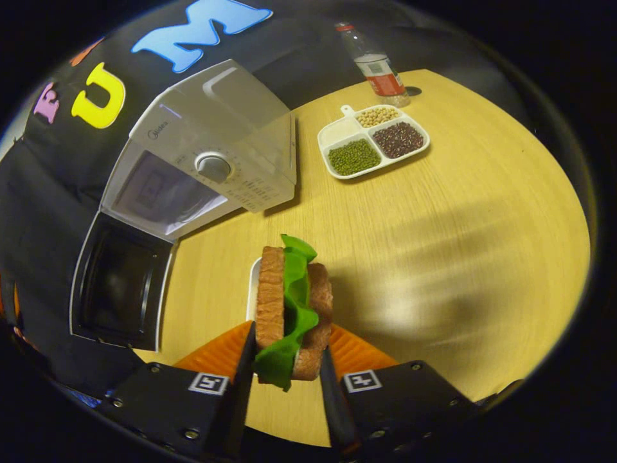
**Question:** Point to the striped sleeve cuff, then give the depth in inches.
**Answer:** I can't spot any striped sleeve cuff.

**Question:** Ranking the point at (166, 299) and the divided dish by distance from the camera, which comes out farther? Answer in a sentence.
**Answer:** The point at (166, 299) sits farther back.

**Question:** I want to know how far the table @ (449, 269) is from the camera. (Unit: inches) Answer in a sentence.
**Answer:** The table @ (449, 269) sits about 6.1 inches away.

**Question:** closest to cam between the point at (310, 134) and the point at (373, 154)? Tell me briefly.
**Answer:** Going with the point at (373, 154).

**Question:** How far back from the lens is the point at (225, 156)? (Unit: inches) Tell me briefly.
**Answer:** Maybe 7.9 inches.

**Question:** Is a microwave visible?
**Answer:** Yes

